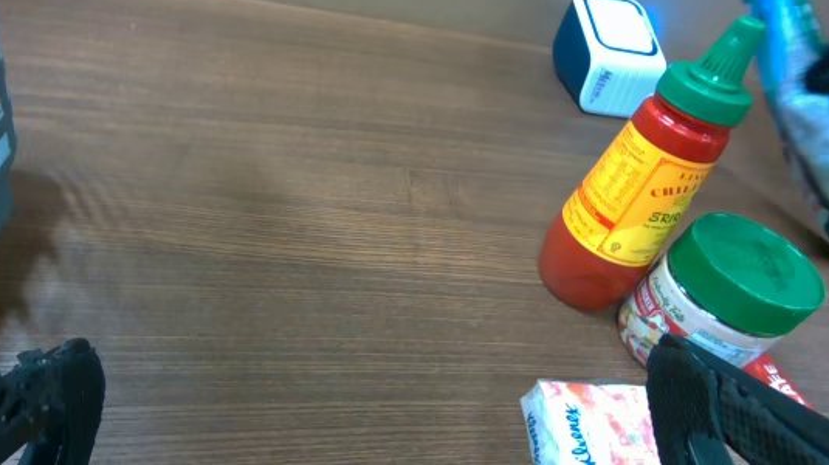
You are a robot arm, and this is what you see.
**Question:** Suppose the arm on whichever side of the frame is closer handles the red sauce bottle at (614,223). Is that the left-side arm?
**Answer:** no

**Question:** Looking at a transparency of this image from the side where it reads correctly, is the green-lidded jar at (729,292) to the right or left?
**Answer:** right

